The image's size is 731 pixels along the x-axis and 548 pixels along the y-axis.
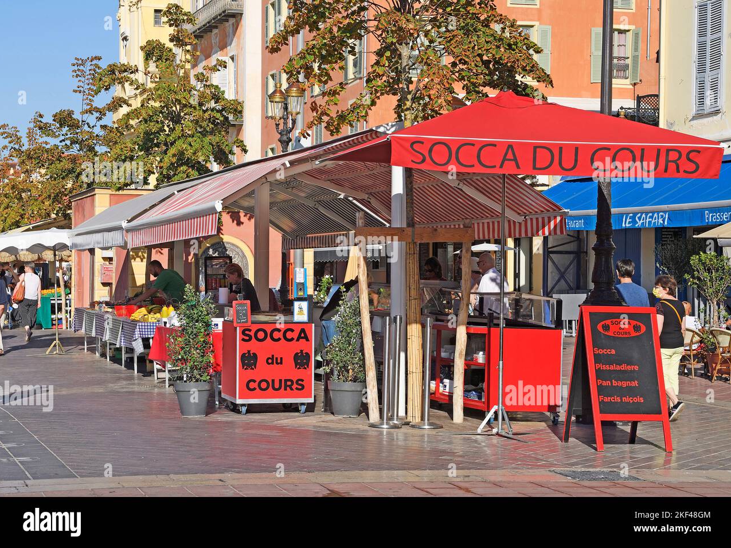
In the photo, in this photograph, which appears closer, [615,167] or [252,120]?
[615,167]

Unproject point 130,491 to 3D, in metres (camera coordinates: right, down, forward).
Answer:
(-1.59, 1.47, 7.21)

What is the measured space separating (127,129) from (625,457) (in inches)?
1086

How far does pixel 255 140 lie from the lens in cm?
4416

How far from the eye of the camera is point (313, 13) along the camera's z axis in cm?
1692

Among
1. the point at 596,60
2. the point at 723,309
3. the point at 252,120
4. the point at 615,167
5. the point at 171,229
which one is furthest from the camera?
the point at 252,120

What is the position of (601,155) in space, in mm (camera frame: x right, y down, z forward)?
(2078, -1044, 9419)

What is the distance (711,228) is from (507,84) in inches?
275

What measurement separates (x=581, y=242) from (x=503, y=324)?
65.7ft

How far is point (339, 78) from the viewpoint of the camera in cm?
3616

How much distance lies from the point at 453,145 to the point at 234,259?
77.1 ft

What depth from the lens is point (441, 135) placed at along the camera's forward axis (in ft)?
30.8

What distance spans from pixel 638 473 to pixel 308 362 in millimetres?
4358

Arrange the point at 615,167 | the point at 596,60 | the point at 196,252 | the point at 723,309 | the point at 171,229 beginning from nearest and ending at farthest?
the point at 615,167 < the point at 171,229 < the point at 723,309 < the point at 196,252 < the point at 596,60

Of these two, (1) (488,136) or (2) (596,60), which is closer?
(1) (488,136)

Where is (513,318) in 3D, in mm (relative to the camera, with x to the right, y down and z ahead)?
(1627, 495, 11748)

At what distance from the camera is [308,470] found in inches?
324

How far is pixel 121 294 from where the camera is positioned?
88.2ft

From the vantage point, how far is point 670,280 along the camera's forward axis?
12058 millimetres

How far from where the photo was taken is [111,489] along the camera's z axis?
7291 millimetres

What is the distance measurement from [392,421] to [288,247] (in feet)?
33.4

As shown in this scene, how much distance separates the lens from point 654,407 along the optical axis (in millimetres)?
9575

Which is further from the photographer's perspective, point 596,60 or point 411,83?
point 596,60
